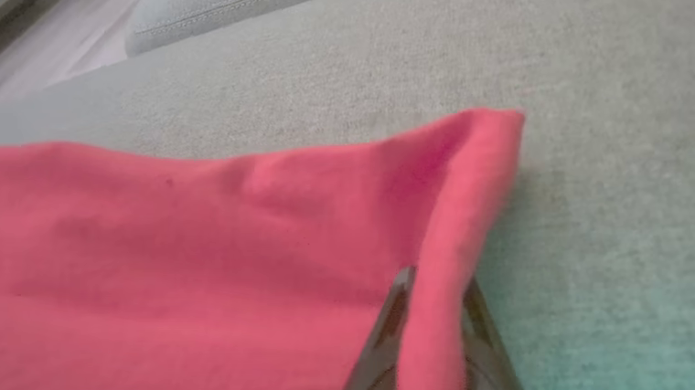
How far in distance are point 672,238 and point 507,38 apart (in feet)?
0.335

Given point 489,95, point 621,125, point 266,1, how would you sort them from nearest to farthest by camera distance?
point 621,125, point 489,95, point 266,1

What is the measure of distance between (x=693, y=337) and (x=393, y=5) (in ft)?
0.661

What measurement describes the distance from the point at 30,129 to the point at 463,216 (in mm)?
285

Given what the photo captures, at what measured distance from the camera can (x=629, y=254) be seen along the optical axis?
0.291 feet

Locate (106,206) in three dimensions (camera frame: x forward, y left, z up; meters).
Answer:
(0.135, 0.064, -0.004)

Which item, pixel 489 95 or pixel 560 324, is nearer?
pixel 560 324

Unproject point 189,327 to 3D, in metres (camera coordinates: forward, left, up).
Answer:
(0.107, 0.036, -0.030)

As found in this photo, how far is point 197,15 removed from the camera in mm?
513

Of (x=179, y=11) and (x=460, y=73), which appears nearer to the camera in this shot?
(x=460, y=73)

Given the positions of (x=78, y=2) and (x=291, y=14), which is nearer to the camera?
(x=291, y=14)

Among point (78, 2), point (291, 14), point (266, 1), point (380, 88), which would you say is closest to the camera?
point (380, 88)

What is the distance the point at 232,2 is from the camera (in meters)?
0.499

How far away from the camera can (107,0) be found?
2355 mm

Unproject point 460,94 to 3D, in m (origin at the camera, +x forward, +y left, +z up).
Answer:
(0.149, -0.037, 0.033)

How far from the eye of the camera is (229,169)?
130 millimetres

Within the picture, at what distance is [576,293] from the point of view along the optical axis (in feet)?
0.288

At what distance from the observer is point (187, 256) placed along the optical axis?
12.1 cm

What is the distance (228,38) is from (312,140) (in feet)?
0.495

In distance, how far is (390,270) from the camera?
103 millimetres

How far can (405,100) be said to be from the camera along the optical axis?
0.522 feet

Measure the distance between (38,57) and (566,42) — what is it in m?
2.373

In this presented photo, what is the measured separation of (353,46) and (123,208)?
0.119 m
